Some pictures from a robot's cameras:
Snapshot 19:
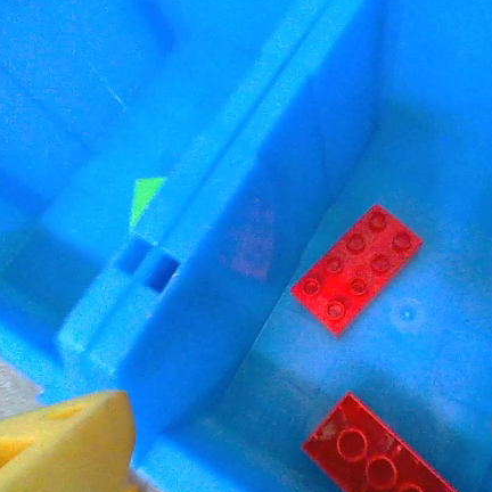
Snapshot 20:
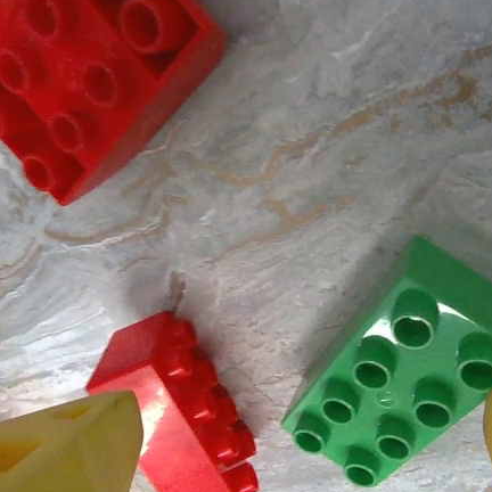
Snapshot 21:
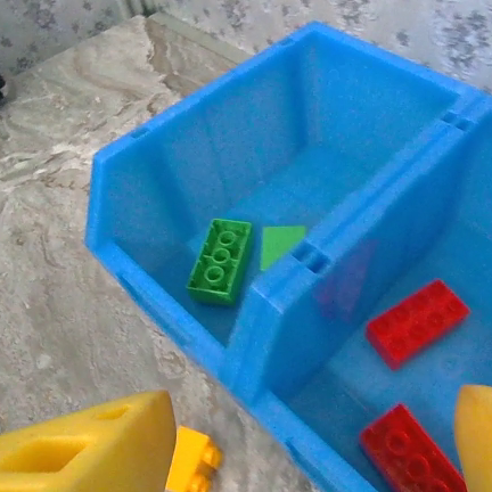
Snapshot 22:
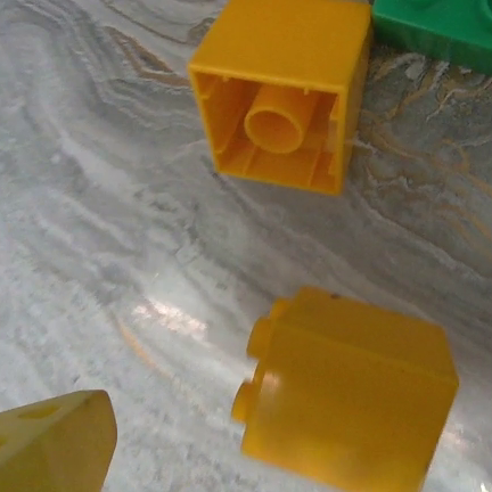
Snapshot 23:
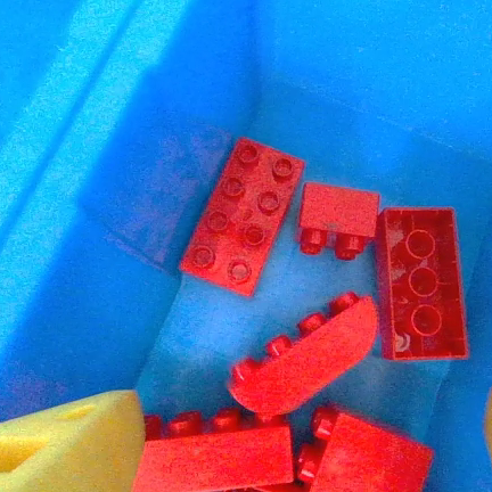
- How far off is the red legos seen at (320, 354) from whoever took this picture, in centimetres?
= 16.1
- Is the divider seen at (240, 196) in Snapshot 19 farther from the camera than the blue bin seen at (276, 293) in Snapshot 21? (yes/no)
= No
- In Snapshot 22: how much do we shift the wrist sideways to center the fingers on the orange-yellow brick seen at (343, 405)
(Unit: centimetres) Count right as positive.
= +0.5
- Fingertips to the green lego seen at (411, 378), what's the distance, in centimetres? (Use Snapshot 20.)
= 2.3
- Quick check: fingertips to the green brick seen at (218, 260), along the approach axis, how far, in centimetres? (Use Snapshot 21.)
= 22.8
